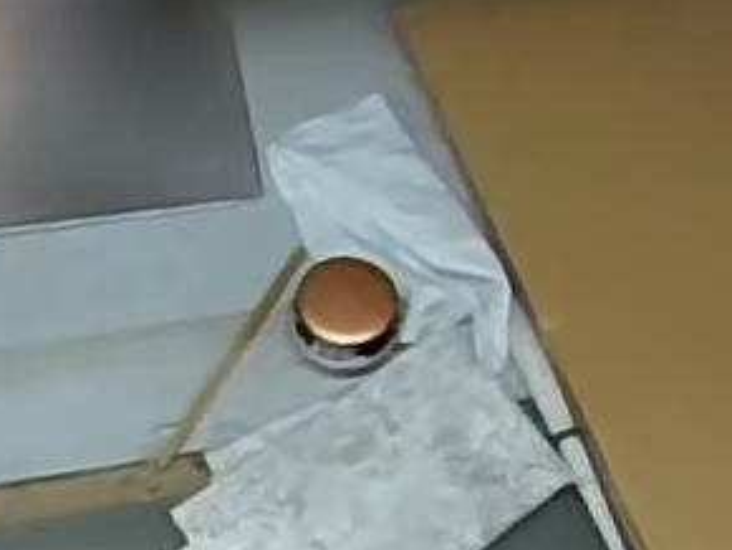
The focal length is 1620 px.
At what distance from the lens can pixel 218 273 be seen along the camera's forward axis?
1.856ft

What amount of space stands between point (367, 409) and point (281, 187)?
9.4 cm

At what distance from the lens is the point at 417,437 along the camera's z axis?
528 millimetres

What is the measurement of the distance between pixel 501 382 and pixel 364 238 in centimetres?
7.1

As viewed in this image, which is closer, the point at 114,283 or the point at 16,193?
the point at 114,283

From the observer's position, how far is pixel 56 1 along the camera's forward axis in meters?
0.68

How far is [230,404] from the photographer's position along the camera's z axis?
54.0cm

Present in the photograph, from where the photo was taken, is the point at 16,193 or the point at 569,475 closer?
the point at 569,475

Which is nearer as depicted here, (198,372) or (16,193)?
(198,372)

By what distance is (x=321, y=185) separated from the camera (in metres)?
0.57

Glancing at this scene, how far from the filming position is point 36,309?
1.846ft

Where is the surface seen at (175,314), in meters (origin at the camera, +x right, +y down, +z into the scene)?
(-0.066, 0.014, 0.562)

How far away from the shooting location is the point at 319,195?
0.57 m

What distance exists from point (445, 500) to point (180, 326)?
0.12 m

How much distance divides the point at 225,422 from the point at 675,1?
247 millimetres

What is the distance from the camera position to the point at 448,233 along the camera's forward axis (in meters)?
0.56

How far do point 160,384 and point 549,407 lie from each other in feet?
0.44

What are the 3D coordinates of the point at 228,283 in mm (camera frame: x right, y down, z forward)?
(-48, 3, 566)

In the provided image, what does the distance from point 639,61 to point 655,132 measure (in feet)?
0.09

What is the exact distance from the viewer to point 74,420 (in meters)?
0.56

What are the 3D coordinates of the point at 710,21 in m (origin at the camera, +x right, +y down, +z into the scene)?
(0.132, -0.097, 0.624)
